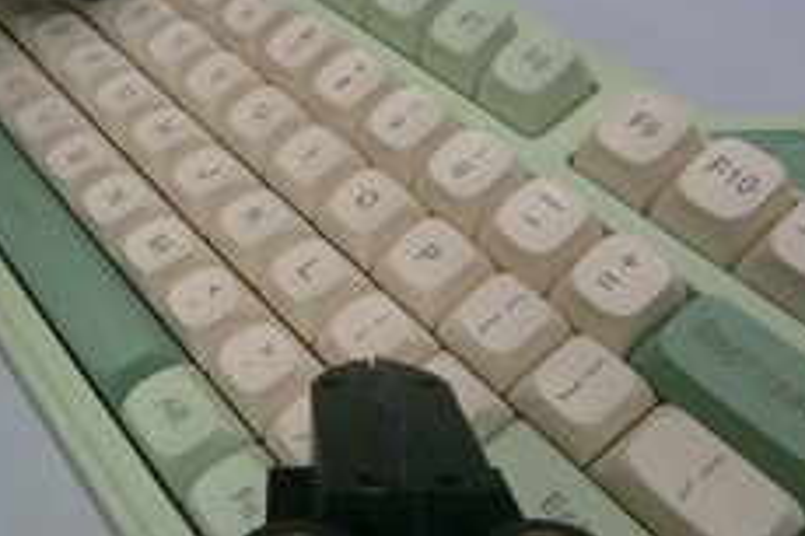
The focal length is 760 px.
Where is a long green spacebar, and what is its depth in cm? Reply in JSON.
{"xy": [120, 341], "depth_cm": 15.2}
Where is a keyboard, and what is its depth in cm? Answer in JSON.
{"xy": [278, 166], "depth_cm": 16.6}
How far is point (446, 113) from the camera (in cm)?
15.8
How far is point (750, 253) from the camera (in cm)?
13.2
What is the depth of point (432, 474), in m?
0.078
